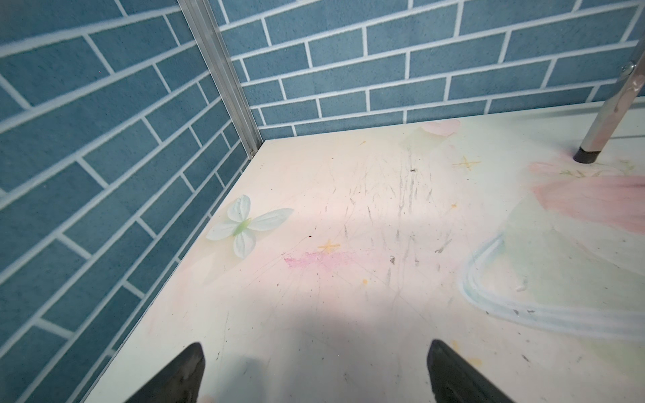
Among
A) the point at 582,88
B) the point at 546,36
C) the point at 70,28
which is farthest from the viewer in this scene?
the point at 582,88

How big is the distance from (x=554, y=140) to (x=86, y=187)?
0.54 metres

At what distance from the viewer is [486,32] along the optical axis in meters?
0.31

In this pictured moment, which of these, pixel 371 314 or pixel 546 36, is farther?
pixel 546 36

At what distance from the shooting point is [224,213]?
0.34 m

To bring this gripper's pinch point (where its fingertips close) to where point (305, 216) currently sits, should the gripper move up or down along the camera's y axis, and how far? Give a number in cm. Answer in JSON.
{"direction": "up", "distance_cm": 5.4}

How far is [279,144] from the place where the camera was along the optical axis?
1.479 ft

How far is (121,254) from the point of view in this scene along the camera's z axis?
0.27m

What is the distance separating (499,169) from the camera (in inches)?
10.32

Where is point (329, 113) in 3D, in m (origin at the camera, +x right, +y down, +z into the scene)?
(0.031, -0.194, 0.440)

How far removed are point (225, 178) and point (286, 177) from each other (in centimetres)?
13.9

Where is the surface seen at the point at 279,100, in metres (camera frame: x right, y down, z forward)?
(-0.068, -0.221, 0.447)

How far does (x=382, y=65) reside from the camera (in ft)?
1.20

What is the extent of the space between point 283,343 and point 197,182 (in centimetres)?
29.3

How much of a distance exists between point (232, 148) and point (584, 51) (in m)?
0.54

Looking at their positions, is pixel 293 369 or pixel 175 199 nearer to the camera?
pixel 293 369

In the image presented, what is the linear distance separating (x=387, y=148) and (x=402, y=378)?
28.4 centimetres

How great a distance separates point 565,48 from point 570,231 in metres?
0.27

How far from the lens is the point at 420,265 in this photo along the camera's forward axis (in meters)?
0.21

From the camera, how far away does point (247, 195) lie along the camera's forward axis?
14.20 inches

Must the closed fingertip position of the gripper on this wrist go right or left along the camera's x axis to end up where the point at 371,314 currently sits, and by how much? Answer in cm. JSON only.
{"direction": "right", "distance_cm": 4.9}

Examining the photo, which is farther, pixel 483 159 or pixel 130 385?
pixel 483 159

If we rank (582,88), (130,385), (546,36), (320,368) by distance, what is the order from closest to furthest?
1. (320,368)
2. (130,385)
3. (546,36)
4. (582,88)

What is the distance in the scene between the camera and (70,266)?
23.0cm

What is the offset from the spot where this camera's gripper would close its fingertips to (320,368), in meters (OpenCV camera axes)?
(0.006, 0.053, 0.076)

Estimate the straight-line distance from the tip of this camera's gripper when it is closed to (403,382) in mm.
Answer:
99

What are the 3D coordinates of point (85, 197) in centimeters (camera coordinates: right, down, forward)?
(-24.3, -2.3, 24.1)
